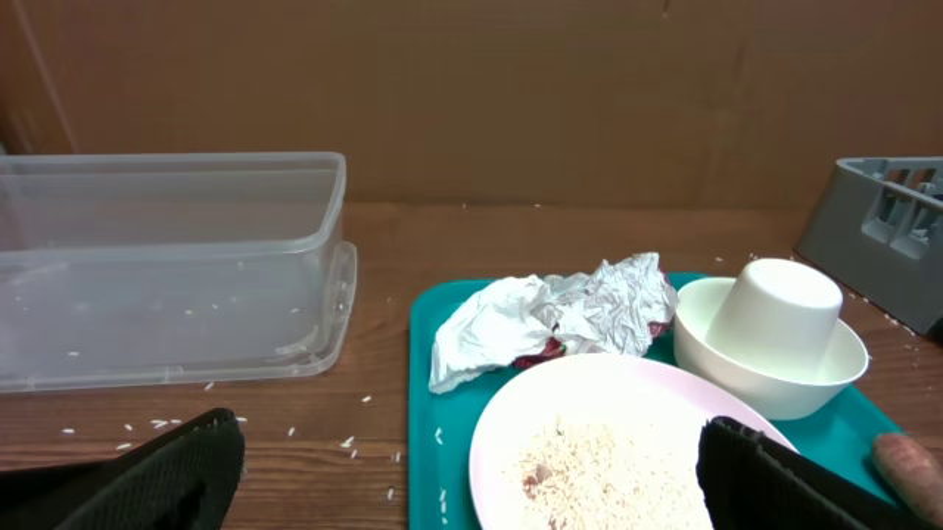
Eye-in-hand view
Sharing only one half of the picture, left or right, which half would mostly show the white bowl seen at [784, 398]?
Right
If you stood behind the camera looking the way it points, which hand would be on the side of the thin brown sausage seen at [908, 465]: right or left?
Right
